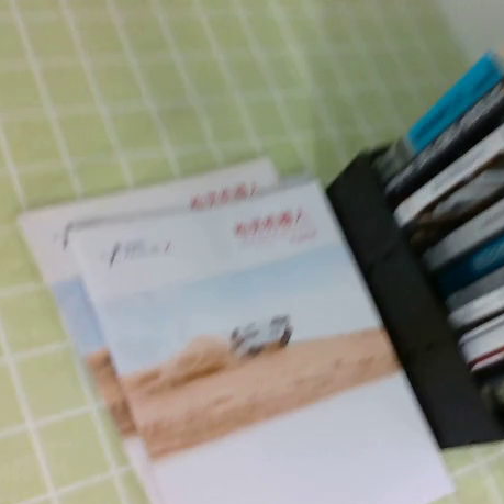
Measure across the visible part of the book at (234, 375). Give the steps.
True span ≈ 21.4 cm
Edge pixels: (133, 412), (380, 323)
Span in pixels = √((380 − 133)² + (412 − 323)²) = 263 px
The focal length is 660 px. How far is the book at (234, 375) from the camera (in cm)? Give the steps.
Distance = focal length × true span ÷ span in pixels = 660 × 21.4 ÷ 263 = 53.7 cm
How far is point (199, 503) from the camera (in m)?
0.460
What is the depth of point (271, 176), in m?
0.582
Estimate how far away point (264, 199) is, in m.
0.567
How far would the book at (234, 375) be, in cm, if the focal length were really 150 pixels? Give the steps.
Distance = focal length × true span ÷ span in pixels = 150 × 21.4 ÷ 263 = 12.2 cm
